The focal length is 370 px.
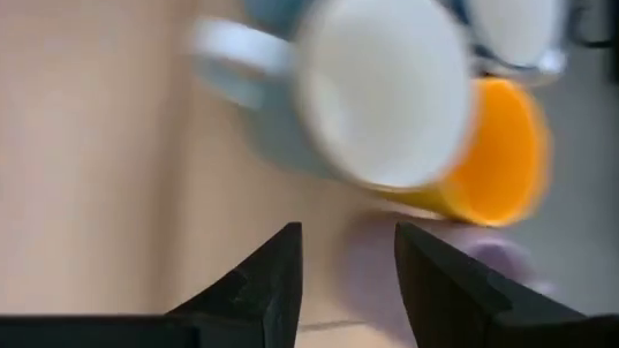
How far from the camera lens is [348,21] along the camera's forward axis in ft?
0.509

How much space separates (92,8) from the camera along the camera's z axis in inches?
9.90

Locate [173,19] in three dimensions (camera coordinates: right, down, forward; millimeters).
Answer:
(-99, -113, 274)

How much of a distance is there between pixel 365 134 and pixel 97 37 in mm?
205

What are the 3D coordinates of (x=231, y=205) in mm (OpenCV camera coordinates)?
(-52, 21, 252)

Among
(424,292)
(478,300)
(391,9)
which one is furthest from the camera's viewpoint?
(391,9)

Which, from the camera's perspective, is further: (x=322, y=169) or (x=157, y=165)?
(x=157, y=165)

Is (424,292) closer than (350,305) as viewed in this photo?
Yes

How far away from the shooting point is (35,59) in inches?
9.40

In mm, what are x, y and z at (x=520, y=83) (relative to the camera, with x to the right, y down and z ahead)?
(136, -58, 238)

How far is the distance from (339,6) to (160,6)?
17.5 cm

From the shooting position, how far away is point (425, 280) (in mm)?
83

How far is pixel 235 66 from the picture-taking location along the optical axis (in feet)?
0.526

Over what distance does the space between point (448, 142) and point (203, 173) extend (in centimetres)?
15.1

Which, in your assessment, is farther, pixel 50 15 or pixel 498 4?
pixel 50 15

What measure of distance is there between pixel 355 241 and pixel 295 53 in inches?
6.17

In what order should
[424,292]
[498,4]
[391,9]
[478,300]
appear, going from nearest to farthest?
[478,300]
[424,292]
[391,9]
[498,4]

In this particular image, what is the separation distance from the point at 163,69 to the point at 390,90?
7.11 inches

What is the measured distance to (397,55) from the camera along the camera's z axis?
16.7cm

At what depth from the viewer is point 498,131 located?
243 millimetres

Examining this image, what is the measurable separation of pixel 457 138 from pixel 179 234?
173 millimetres

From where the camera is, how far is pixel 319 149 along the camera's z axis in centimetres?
15.4

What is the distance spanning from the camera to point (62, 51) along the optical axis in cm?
24.5
